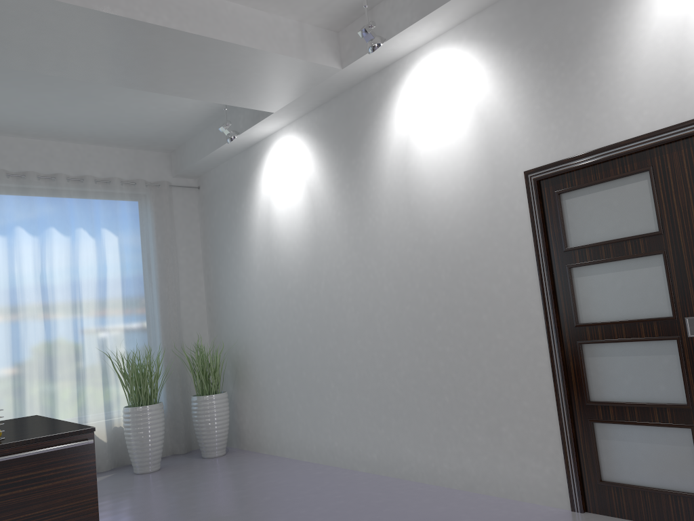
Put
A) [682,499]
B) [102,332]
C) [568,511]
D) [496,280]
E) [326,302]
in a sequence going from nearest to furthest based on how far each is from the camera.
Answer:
[682,499] < [568,511] < [496,280] < [326,302] < [102,332]

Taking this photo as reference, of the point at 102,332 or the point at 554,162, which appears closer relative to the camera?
the point at 554,162

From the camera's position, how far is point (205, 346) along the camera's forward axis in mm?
7159

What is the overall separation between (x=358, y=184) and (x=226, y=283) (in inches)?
98.5

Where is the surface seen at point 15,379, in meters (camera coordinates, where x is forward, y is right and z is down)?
(5.78, -3.19, 1.14)

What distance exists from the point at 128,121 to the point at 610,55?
461cm

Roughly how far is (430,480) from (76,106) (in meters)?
4.53

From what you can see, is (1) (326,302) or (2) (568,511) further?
(1) (326,302)

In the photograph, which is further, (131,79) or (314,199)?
(314,199)

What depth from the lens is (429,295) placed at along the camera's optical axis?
442 centimetres

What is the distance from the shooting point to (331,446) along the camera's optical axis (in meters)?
5.36

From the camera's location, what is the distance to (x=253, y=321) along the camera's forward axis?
251 inches

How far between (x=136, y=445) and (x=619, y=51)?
526 centimetres

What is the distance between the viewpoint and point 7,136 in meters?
6.14

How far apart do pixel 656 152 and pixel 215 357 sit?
492 cm

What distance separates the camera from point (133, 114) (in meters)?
5.94

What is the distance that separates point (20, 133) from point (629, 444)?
19.9 ft

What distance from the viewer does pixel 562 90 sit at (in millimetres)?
3567

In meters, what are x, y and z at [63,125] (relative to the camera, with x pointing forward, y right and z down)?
(6.02, -2.84, -1.35)

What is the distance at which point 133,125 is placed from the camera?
20.4 ft

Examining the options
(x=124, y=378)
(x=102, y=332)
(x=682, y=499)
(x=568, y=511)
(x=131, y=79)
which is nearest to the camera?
(x=682, y=499)

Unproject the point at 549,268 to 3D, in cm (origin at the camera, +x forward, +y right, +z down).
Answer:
(365, 123, 5)

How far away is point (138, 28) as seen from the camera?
3773mm
